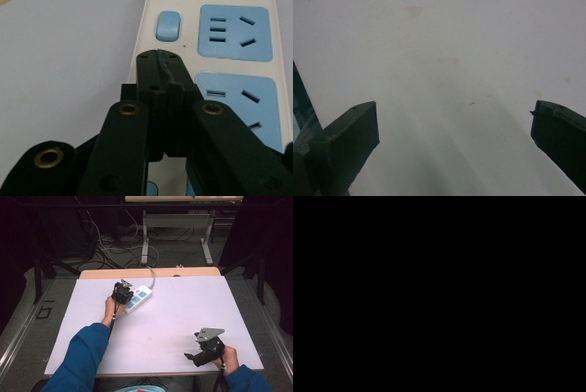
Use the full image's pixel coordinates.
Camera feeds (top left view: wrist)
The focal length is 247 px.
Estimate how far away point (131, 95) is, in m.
0.087
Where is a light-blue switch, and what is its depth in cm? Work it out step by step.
Location: (168, 25)
Edges: (156, 26), (179, 26)
Size in the image = 179 − 156 = 23 px
Actual size ≈ 1.2 cm
Depth = focal length × actual size / size in the image = 247 × 1.2 / 23 = 12.9 cm
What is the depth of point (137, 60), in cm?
9.9
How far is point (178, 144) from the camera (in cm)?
8.0
